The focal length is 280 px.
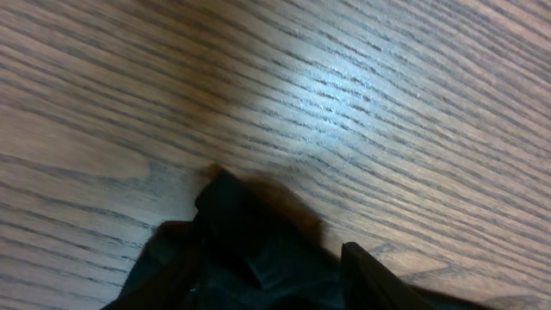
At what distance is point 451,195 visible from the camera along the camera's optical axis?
0.113 metres

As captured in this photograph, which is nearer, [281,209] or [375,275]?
[375,275]

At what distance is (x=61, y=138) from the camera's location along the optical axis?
92 mm

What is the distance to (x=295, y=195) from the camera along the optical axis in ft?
0.348

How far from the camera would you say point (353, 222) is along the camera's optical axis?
4.40 inches

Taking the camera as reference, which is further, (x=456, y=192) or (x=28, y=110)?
(x=456, y=192)

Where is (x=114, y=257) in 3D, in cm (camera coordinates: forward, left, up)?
(10.5, 6.2, -3.9)

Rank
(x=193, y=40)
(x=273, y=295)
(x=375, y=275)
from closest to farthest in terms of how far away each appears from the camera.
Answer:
(x=375, y=275)
(x=193, y=40)
(x=273, y=295)

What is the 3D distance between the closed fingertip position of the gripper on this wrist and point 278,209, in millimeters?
18

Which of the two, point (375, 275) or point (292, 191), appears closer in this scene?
point (375, 275)

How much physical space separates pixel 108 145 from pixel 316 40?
0.078 meters

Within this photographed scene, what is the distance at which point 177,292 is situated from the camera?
0.066m

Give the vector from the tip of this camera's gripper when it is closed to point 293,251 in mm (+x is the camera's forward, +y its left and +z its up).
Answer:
(9, -7, -2)

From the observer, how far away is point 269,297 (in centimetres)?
10.9

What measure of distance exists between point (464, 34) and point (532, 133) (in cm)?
5.1

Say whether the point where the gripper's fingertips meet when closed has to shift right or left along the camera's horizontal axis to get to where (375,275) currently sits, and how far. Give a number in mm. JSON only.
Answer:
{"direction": "right", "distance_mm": 25}

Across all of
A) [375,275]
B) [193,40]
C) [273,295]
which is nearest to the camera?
[375,275]

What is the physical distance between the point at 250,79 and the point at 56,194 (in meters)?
0.079

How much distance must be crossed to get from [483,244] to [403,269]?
37 millimetres

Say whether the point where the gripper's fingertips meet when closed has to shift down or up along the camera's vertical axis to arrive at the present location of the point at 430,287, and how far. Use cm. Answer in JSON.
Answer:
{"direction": "down", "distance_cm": 2.5}

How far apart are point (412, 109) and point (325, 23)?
0.146ft

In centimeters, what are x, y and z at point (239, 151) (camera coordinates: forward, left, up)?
(9.9, 1.3, 0.2)

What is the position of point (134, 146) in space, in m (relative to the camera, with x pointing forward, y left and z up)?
(0.095, 0.048, 0.003)

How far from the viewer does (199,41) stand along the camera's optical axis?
0.291 ft

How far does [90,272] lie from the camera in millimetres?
106

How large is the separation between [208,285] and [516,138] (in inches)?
5.23

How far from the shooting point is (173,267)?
7.1 centimetres
